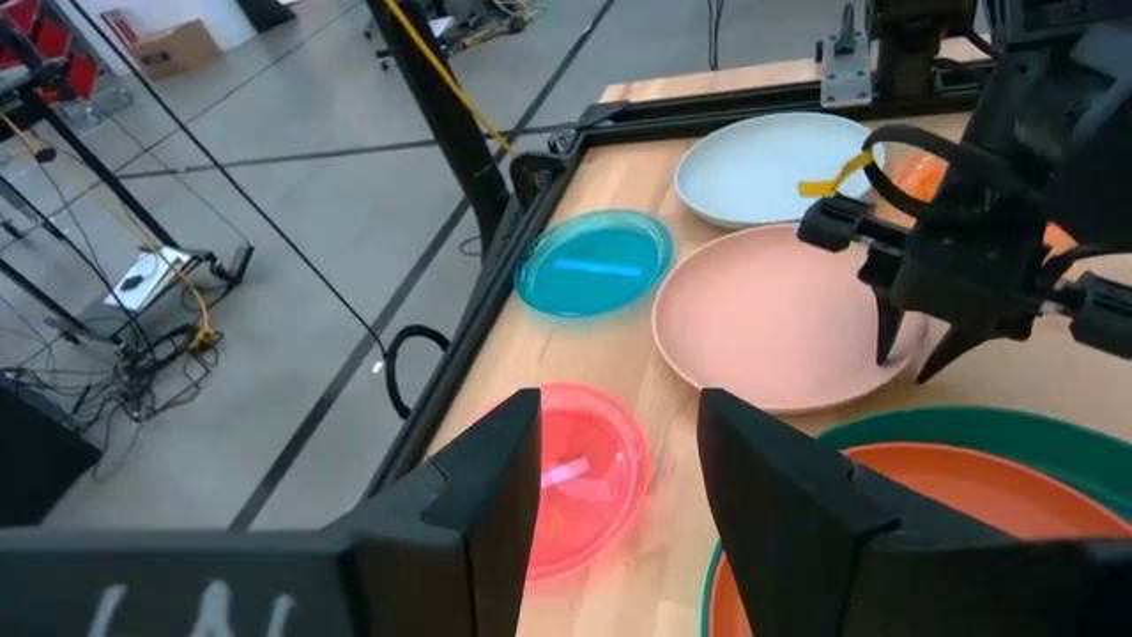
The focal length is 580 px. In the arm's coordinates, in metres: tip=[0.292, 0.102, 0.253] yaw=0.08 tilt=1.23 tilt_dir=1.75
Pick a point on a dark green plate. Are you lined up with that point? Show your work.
Dark green plate: pixel (1074, 453)
Spot straight below the gripper: below the picture
Offset right in the picture ~ 0.200 m
Offset up in the picture ~ 0.112 m
Picture right, in the arm's axes = (cos(yaw), sin(yaw)) = (cos(0.08), sin(0.08)) = (0.997, 0.080)
Picture up, in the arm's axes = (-sin(yaw), cos(yaw)) = (-0.080, 0.997)
Move = offset right * picture right + offset up * picture up = 0.200 * (0.997, 0.080) + 0.112 * (-0.080, 0.997) = (0.190, 0.128) m
Target = tip + move = (0.292, 0.102) + (0.190, 0.128) = (0.482, 0.230) m
Length of the move = sqrt(0.190**2 + 0.128**2) = 0.229 m
Lined up (within 0.02 m)? 0.229 >= 0.02, so no
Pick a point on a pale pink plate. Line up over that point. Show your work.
Pale pink plate: pixel (764, 310)
Spot straight below the gripper: below the picture
Offset right in the picture ~ 0.086 m
Offset up in the picture ~ 0.301 m
Picture right, in the arm's axes = (cos(yaw), sin(yaw)) = (cos(0.08), sin(0.08)) = (0.997, 0.080)
Picture up, in the arm's axes = (-sin(yaw), cos(yaw)) = (-0.080, 0.997)
Move = offset right * picture right + offset up * picture up = 0.086 * (0.997, 0.080) + 0.301 * (-0.080, 0.997) = (0.062, 0.307) m
Target = tip + move = (0.292, 0.102) + (0.062, 0.307) = (0.354, 0.409) m
Length of the move = sqrt(0.062**2 + 0.307**2) = 0.313 m
Already lined up (within 0.02 m)? 0.313 >= 0.02, so no
